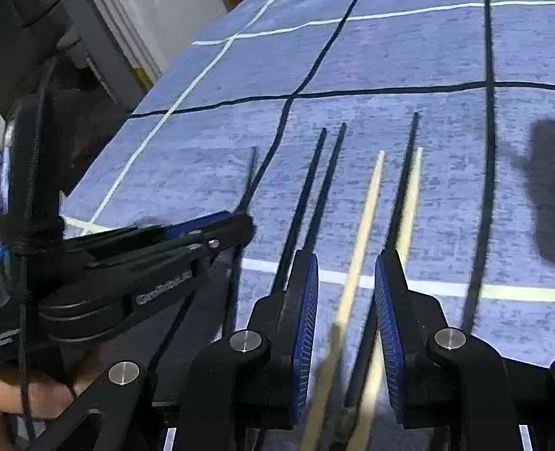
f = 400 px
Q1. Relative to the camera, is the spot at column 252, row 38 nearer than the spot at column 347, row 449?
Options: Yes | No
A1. No

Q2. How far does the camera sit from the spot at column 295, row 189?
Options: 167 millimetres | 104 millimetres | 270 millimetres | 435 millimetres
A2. 270 millimetres

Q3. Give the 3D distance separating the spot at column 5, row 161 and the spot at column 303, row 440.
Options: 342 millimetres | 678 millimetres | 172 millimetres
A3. 172 millimetres

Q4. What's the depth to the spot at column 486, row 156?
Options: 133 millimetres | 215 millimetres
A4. 215 millimetres

